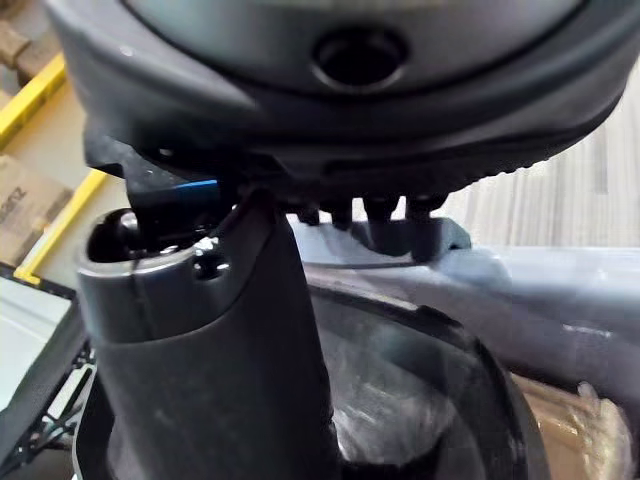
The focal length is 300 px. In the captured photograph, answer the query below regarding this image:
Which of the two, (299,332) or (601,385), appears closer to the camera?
(299,332)

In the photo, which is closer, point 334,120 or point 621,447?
point 334,120

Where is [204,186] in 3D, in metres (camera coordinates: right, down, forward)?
(-0.025, -0.012, 0.062)

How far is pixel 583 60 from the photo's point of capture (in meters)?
0.048

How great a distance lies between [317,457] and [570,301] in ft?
0.346

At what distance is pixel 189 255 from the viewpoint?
50 mm

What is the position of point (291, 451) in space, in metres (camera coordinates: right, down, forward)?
(-0.008, 0.046, 0.067)

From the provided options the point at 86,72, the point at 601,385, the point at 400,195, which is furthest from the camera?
the point at 601,385

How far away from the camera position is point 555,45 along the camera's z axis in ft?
0.153

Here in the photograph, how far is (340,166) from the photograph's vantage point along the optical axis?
0.219ft

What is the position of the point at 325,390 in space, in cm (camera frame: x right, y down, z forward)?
(0.0, 3.7, 7.8)

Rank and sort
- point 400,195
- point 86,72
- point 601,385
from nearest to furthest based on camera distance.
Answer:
point 86,72, point 400,195, point 601,385

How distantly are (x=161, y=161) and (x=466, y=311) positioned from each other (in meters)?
0.114

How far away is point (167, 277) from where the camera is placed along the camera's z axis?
49 millimetres

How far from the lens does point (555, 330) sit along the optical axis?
114 mm

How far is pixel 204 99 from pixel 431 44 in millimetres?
38

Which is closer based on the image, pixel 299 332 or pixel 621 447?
pixel 299 332

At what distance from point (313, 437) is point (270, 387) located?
0.022 meters

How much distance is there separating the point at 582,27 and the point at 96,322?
91mm

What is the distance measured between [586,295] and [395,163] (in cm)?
10.0

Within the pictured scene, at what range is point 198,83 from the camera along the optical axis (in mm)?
50

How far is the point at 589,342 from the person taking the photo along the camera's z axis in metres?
0.111

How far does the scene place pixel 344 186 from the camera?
0.074 meters
